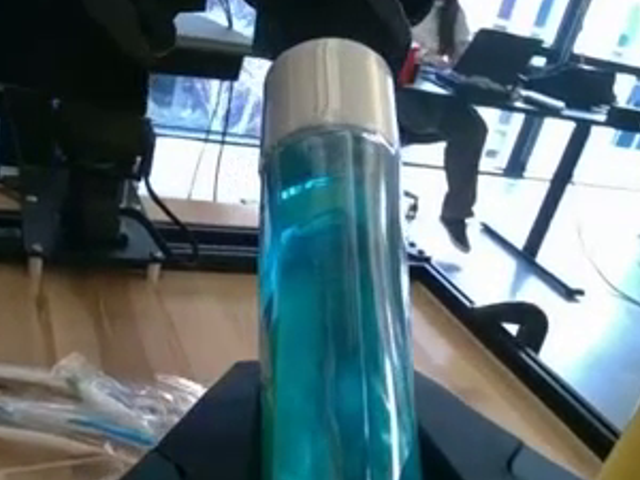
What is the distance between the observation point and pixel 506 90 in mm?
2791

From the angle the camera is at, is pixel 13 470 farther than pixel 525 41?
No

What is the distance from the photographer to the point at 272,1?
167mm

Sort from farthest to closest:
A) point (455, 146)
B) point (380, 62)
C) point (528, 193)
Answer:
point (528, 193), point (455, 146), point (380, 62)

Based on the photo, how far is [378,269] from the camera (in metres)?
0.091

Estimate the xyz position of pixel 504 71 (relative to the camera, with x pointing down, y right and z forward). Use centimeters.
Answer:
(-69.2, 75.1, 294.2)

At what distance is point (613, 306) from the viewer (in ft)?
10.993

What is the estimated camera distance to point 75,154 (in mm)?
578

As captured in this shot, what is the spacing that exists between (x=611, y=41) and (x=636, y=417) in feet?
15.192

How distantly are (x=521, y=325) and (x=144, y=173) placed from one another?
1.307 feet

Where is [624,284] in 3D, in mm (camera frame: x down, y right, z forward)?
(227, 1507, 3576)

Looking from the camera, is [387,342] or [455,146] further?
[455,146]

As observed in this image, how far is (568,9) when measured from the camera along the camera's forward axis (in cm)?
428.9

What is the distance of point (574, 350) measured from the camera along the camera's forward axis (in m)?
2.809

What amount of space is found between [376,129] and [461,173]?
3.296m

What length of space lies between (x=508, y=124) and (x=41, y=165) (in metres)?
3.612

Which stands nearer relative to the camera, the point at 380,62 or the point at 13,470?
the point at 380,62

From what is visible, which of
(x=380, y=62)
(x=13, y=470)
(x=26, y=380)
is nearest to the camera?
(x=380, y=62)

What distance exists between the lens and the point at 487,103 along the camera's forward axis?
8.971ft

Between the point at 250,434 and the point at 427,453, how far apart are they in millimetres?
20

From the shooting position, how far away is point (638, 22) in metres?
4.526

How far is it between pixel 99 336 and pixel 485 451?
0.492m

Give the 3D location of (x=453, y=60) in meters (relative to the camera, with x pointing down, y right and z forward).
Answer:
(-0.730, 0.536, 2.902)
